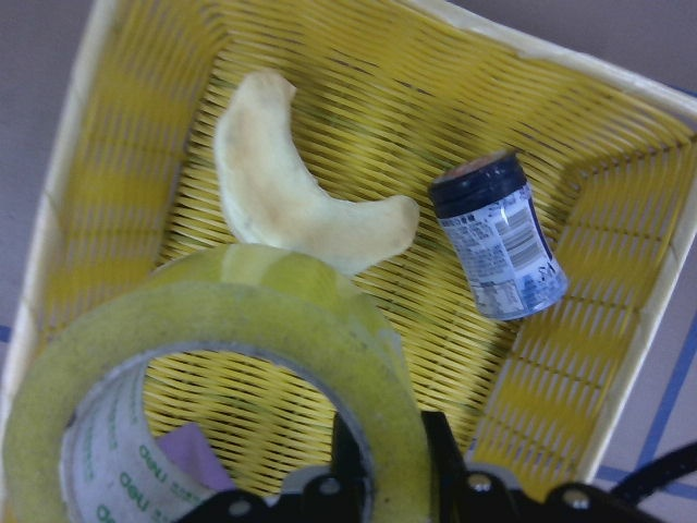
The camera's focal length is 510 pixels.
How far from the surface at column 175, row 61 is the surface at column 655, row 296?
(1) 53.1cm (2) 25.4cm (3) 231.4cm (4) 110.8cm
2
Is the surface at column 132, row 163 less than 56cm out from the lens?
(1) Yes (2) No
1
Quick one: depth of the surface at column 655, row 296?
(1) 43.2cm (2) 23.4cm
2
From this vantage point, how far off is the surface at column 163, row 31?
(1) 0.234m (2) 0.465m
1
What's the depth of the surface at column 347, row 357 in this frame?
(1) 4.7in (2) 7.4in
1
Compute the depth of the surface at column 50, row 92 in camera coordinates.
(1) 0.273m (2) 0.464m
1
